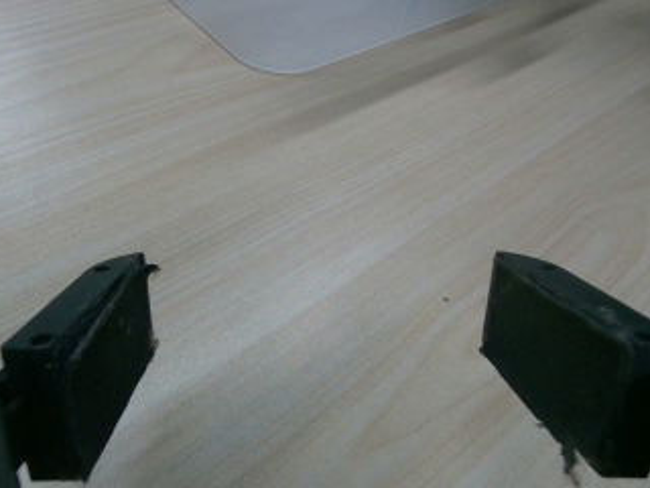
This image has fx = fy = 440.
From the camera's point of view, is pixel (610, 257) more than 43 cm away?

Nope.

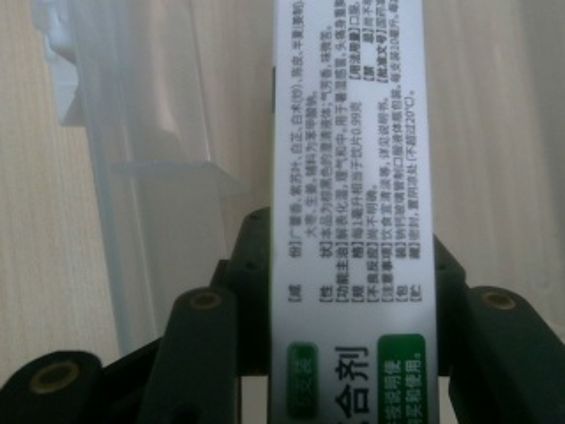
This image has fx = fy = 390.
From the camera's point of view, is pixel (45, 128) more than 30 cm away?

Nope.

